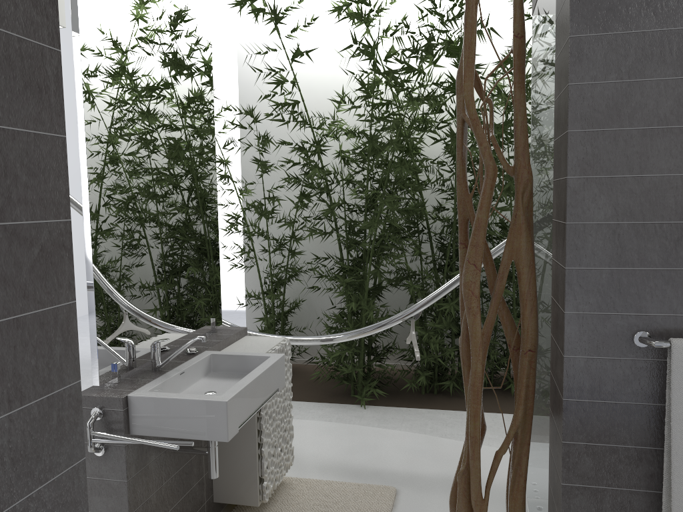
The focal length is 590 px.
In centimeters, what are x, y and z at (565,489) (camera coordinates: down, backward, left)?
(71, -181, -69)

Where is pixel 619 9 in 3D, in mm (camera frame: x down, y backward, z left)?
(-690, -1655, -779)

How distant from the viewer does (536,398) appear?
101 inches

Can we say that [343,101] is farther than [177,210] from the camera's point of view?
Yes

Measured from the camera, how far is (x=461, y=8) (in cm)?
424

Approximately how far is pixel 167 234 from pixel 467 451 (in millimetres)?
1588

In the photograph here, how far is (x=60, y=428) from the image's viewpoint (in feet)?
3.07

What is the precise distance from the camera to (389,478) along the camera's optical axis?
3.29 metres

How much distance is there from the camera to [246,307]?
253 inches

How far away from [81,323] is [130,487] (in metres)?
6.98

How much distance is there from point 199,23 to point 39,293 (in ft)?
8.04

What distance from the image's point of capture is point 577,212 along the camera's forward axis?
1730 millimetres

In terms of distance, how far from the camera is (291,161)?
5.50 meters

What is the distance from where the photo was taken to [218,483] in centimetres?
285

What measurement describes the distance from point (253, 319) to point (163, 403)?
4.32 metres

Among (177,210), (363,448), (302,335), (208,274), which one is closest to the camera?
(177,210)

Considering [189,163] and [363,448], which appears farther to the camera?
[363,448]

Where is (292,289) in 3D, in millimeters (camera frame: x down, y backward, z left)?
(351, -6293, 522)

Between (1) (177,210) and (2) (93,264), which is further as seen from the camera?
(1) (177,210)

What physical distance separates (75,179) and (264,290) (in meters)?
4.35

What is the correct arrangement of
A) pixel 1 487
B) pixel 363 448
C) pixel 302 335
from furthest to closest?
1. pixel 302 335
2. pixel 363 448
3. pixel 1 487

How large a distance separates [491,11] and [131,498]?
5.17 m

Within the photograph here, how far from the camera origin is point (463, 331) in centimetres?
203
